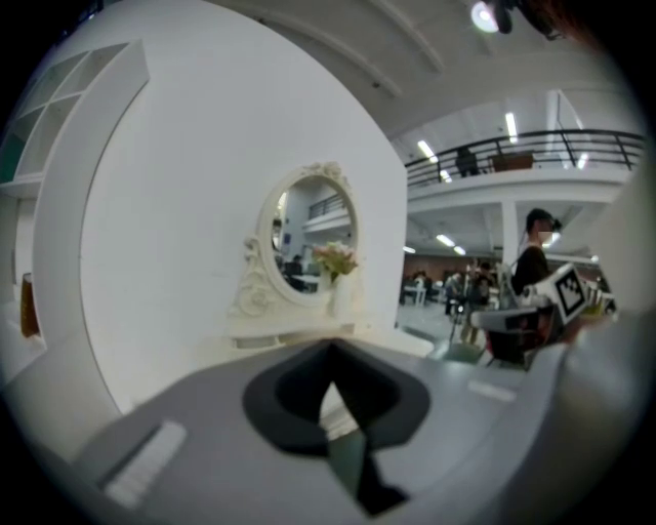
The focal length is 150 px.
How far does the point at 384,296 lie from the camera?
1056 mm

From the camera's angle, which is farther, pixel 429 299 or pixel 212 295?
pixel 429 299

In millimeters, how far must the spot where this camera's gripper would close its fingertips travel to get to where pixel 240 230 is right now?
587

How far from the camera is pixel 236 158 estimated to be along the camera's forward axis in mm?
495

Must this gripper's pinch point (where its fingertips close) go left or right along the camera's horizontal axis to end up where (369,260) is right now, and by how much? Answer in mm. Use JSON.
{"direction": "right", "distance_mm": 239}

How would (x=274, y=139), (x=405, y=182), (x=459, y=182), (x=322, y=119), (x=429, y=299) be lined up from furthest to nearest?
(x=429, y=299) → (x=459, y=182) → (x=405, y=182) → (x=322, y=119) → (x=274, y=139)

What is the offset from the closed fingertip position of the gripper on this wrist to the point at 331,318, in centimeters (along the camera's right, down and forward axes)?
(0.7, 20.9, 59.7)

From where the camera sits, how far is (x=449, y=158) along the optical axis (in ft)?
8.020

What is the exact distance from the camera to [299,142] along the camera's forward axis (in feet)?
2.055

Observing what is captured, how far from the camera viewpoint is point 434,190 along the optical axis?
248.4 cm

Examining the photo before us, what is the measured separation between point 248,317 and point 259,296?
9.7cm

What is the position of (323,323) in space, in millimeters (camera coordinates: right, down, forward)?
(-22, 261, 641)

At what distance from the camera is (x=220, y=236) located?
1.668 feet

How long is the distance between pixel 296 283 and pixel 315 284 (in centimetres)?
10.0

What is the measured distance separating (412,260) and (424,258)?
54.6cm

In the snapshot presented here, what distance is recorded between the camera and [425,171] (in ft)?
9.256

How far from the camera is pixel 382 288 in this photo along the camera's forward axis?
102.8cm

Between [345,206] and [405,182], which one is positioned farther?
[405,182]

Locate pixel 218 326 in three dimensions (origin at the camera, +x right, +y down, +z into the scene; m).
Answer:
(-0.439, 0.255, 0.518)

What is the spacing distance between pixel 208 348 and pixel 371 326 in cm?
75.0

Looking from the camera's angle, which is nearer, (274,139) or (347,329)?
(274,139)

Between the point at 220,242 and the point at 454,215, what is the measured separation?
3893 mm

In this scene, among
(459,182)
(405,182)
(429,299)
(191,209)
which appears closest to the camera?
(191,209)

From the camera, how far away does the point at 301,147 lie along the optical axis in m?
0.635

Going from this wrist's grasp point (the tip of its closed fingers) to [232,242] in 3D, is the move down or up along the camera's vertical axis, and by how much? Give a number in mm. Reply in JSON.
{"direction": "up", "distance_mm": 133}

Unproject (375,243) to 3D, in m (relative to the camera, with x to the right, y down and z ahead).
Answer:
(0.297, -0.124, 0.946)

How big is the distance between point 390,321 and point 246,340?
3.430ft
